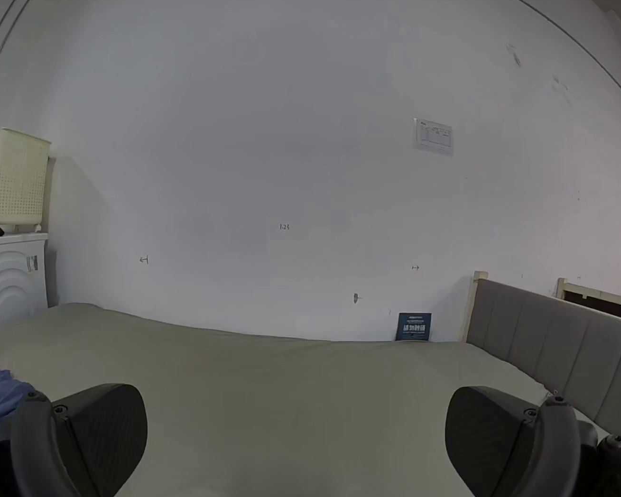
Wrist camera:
The spot at pixel 410,440 — depth?
481 millimetres

Estimate the distance that separates the spot at pixel 492,185 and the spot at pixel 64,237.
2285 millimetres

Estimate the distance between the camera and the spot at pixel 321,72.
1089 millimetres

Please tell me the depth of the spot at pixel 492,185 as seen from the camera.
1195 millimetres

